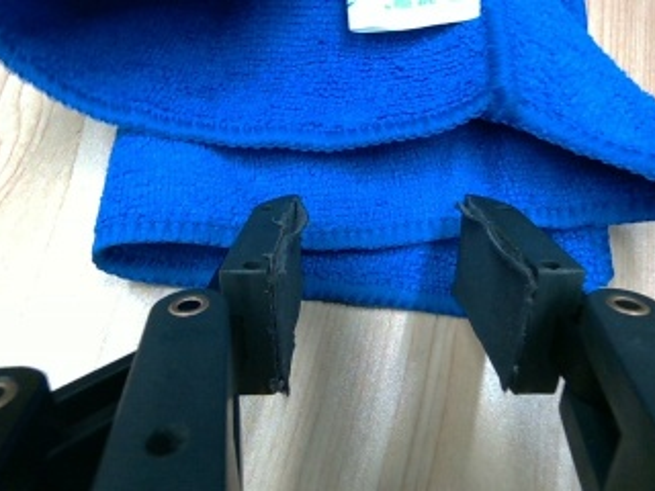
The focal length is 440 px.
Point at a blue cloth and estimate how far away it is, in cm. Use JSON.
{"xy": [267, 105], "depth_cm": 10.4}
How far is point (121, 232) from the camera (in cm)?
8.9
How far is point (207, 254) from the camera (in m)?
0.10
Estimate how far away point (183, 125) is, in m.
0.10
